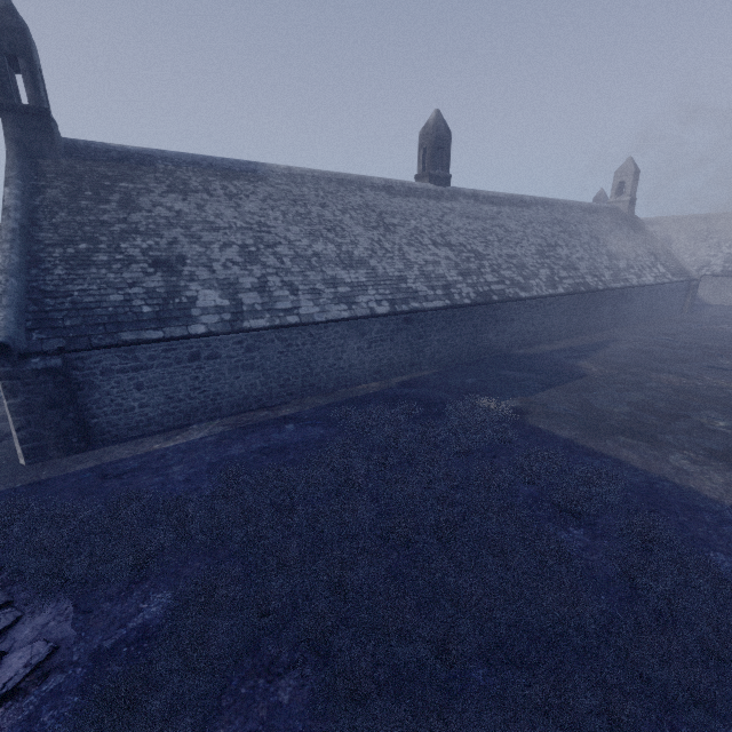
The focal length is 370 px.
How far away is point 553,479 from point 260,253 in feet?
39.1

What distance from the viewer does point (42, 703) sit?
4398mm

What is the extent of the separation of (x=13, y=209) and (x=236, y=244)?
243 inches

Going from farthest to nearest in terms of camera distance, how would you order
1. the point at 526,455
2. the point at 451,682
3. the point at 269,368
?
the point at 269,368 → the point at 526,455 → the point at 451,682

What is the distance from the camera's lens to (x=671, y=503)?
7.80m

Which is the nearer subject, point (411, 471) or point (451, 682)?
point (451, 682)

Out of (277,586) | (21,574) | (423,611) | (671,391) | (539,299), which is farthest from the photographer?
(539,299)

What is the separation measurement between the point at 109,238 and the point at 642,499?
16.2 m

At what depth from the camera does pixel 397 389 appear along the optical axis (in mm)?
14438

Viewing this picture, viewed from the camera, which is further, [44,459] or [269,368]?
[269,368]

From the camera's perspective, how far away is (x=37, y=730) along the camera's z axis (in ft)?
13.6

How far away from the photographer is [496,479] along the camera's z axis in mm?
8008

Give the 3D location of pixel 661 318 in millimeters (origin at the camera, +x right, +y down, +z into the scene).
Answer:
(23603, -3789, 29219)

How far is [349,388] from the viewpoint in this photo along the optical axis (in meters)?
14.6

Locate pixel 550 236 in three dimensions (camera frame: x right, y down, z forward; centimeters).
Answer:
(1248, -877, 2473)

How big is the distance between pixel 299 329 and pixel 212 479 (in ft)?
19.4

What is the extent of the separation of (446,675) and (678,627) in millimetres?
3151

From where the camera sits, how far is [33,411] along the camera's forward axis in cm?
918

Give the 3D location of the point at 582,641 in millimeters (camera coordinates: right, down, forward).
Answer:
(2824, 3585, 4770)

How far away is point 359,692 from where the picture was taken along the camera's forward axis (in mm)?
4234

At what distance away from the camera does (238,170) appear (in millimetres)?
15984

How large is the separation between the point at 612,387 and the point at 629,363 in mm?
4358
